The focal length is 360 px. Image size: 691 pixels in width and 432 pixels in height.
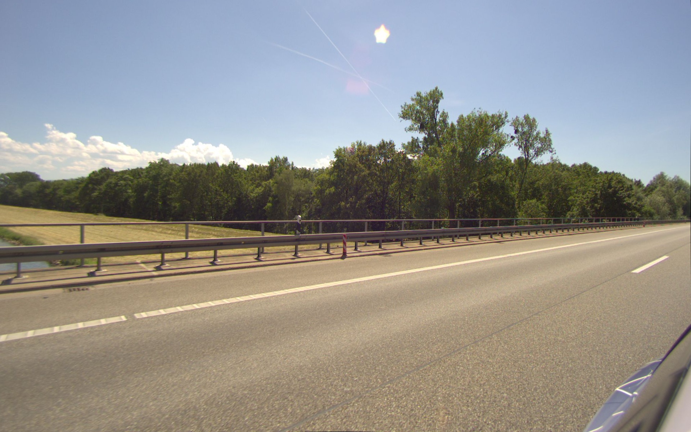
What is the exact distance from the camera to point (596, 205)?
2600 inches

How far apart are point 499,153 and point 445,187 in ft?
39.5

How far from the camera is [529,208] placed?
66.0m

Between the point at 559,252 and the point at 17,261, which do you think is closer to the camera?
the point at 17,261

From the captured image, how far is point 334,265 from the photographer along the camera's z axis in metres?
10.1

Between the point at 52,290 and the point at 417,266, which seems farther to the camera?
the point at 417,266

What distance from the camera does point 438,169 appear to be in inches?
2554

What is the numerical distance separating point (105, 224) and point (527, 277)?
10.2 m

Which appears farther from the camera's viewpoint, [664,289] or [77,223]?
[77,223]

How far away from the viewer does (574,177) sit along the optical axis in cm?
7927

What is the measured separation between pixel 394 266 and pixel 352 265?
3.73ft

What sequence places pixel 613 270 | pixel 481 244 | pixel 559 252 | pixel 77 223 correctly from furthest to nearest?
pixel 481 244 > pixel 559 252 > pixel 613 270 > pixel 77 223

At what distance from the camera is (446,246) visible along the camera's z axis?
15344 mm

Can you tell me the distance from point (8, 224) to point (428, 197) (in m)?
77.0

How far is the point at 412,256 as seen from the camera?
1195cm

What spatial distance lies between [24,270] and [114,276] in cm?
209

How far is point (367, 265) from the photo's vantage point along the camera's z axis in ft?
33.1

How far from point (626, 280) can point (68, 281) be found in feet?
38.2

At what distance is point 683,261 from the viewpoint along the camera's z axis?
11033 millimetres

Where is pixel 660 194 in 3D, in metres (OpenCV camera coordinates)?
(71.19, -3.69, 79.51)

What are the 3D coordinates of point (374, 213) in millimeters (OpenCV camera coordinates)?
(7445, 278, 78462)

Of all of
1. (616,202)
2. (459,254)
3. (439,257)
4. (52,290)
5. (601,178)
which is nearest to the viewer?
(52,290)

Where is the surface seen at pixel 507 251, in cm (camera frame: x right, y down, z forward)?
(647, 147, 1383)
